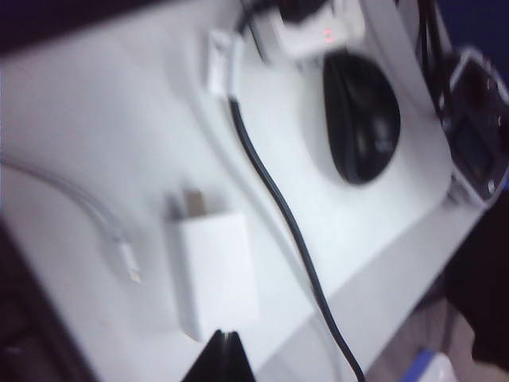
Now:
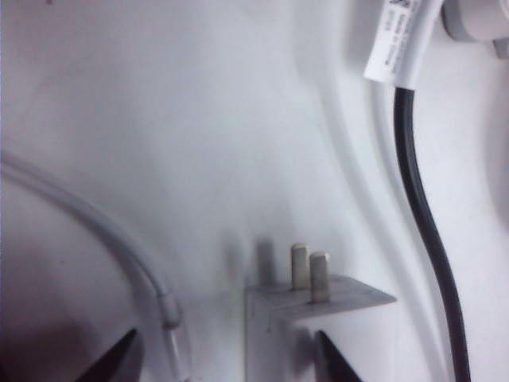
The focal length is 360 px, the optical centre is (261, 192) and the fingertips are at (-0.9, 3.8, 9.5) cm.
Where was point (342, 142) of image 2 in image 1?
[207, 132]
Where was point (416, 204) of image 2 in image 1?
[253, 160]
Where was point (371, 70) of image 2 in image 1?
[211, 88]
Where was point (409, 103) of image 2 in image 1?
[237, 105]
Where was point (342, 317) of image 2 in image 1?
[213, 221]
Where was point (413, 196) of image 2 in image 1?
[250, 155]
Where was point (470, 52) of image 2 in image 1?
[281, 73]
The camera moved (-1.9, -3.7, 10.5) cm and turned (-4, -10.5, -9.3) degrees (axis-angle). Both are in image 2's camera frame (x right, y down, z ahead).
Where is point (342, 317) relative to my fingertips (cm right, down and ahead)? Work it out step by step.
Same point in image 1: (213, 221)
Lens distortion: small
With the camera's turn undone = (213, 221) rotated by (4, 10.5, 9.3) degrees = (277, 193)
Disparity in y = 193 - 317 = -124 px
Pixels from centre = 193 - 192 = 1 px
Depth = (focal length · move down - pixels from centre · move ahead) / disparity = (360 · (-3.7) - 1 · 10.5) / (-124) = (-1332 - 10.5) / (-124) = -1342.5 / (-124) = 10.8 cm
Right of the camera = (x - centre x) · depth / focal length = (342 - 261) · 10.8 / 360 = 2.4 cm
Down from the camera = (y - centre y) · depth / focal length = (317 - 192) · 10.8 / 360 = 3.8 cm
From the fingertips = (right, down, depth) - fingertips = (2.4, 3.8, 10.8) - (-0.9, 3.8, 9.5) = (3.3, 0.0, 1.3) cm
Would the fingertips close on that exact spot? maybe
